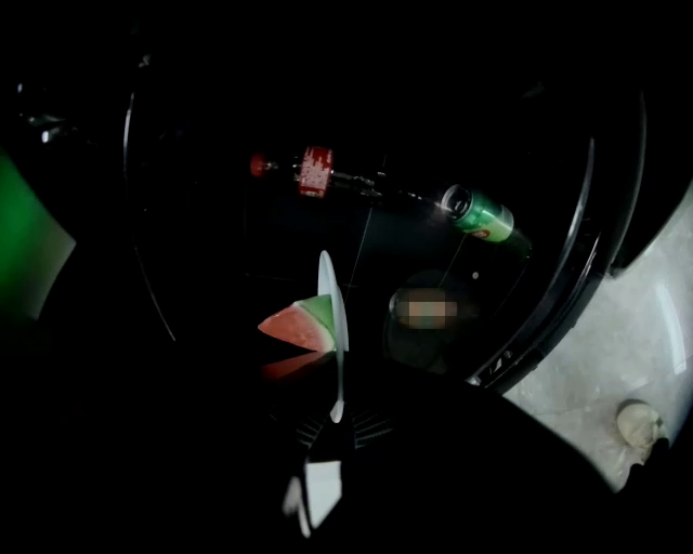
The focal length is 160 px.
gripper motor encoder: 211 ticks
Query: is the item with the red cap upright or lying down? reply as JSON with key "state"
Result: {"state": "lying down"}
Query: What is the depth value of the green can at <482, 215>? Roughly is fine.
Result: 165 mm
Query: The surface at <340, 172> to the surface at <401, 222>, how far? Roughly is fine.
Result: 119 mm
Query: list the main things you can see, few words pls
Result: cola bottle, green can, watermelon piece, thin white object
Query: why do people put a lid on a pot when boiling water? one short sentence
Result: It traps heat so the water boils faster.
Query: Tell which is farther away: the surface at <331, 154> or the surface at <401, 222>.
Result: the surface at <401, 222>
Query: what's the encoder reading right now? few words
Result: 211 ticks
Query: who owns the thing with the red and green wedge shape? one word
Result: Unknown
